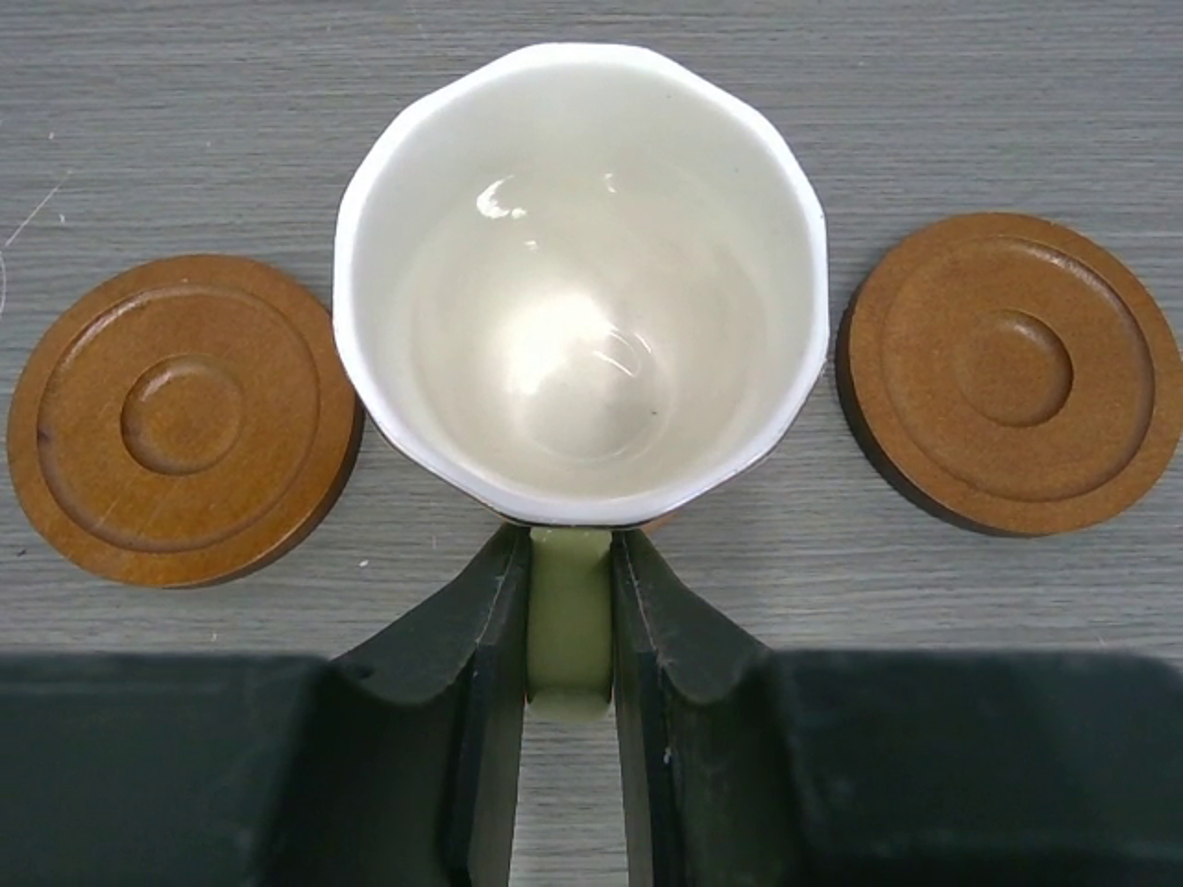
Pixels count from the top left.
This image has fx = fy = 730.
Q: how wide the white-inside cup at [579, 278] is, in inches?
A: 3.3
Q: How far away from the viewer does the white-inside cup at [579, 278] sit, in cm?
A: 15.3
